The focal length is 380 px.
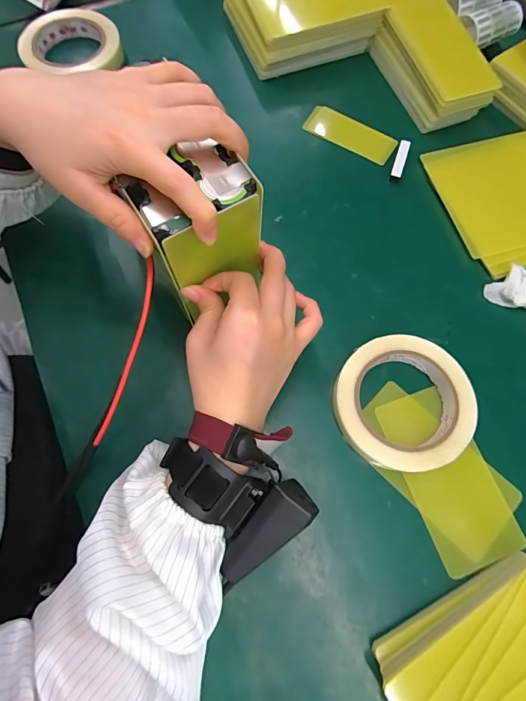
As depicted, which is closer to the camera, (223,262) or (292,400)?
(223,262)

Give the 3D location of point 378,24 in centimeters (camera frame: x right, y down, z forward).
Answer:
(13.5, -38.3, 43.3)

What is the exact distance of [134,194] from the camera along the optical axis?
9.02 inches

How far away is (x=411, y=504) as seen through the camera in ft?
1.03

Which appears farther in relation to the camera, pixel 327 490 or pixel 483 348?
pixel 483 348

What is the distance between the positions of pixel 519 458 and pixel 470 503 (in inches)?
2.39

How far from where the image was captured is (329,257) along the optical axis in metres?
0.38

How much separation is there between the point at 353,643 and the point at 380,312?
26.4cm

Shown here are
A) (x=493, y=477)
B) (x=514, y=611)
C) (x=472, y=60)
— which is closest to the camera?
(x=514, y=611)

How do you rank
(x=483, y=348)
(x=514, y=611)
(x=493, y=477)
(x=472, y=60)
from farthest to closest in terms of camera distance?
(x=472, y=60)
(x=483, y=348)
(x=493, y=477)
(x=514, y=611)

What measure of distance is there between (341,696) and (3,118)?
424mm

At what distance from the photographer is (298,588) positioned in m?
0.29

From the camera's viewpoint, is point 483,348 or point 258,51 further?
point 258,51

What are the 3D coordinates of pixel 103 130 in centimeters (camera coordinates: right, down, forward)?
(-8.8, -12.1, 20.6)

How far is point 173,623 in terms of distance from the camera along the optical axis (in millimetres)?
213

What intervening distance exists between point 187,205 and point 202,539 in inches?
7.77

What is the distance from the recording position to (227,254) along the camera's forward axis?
0.28m

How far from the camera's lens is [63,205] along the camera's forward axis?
1.295ft

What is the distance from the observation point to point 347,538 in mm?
301

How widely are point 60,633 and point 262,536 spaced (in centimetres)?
12.5

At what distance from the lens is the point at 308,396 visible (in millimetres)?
334

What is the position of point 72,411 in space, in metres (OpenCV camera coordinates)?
(-0.162, 0.051, 0.325)

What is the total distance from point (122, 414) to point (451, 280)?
33.3cm
